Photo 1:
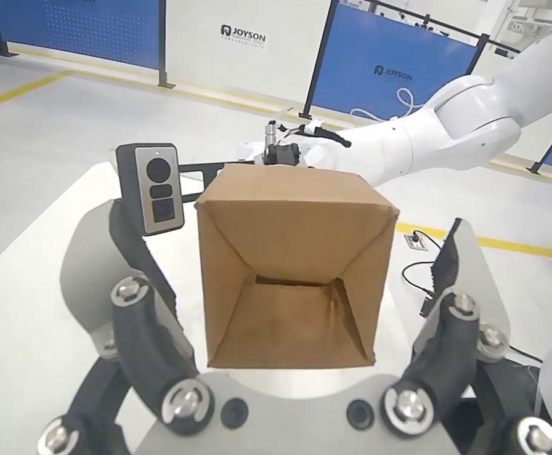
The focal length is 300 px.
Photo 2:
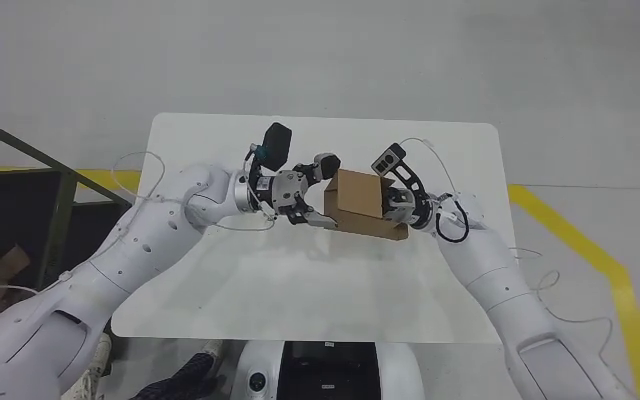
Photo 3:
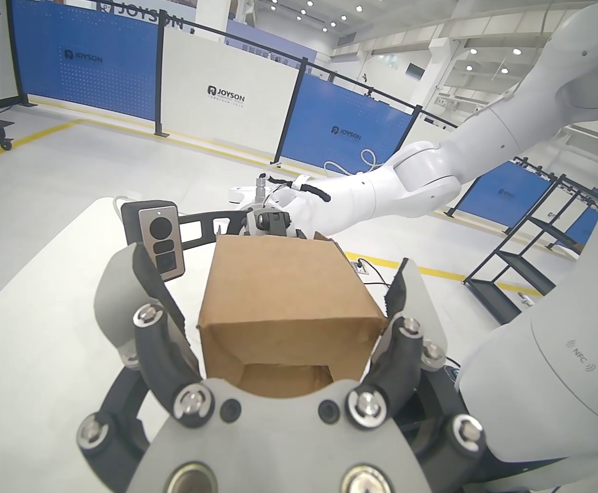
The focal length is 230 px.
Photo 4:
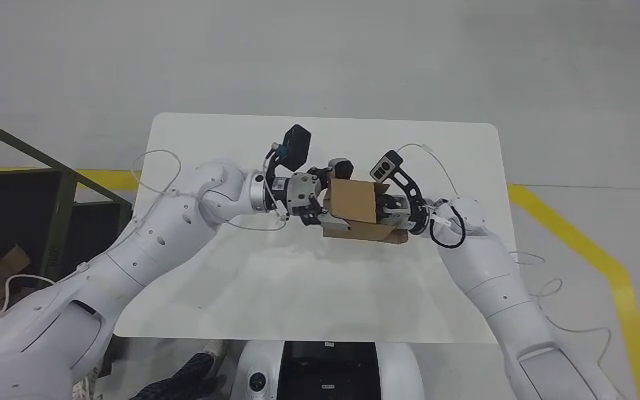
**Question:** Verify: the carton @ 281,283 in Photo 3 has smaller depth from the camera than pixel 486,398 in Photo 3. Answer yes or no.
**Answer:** Yes

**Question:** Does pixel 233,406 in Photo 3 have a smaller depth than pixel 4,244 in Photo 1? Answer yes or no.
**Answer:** Yes

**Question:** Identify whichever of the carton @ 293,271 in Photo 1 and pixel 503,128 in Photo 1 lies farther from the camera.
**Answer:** Pixel 503,128 in Photo 1

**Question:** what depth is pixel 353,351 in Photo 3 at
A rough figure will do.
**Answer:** Approx. 10 centimetres

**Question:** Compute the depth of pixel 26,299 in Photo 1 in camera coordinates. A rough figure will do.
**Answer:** Approx. 37 centimetres

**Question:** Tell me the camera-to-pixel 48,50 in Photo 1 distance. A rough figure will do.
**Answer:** Approx. 267 centimetres

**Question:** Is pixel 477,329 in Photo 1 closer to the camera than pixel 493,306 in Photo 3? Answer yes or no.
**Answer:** Yes

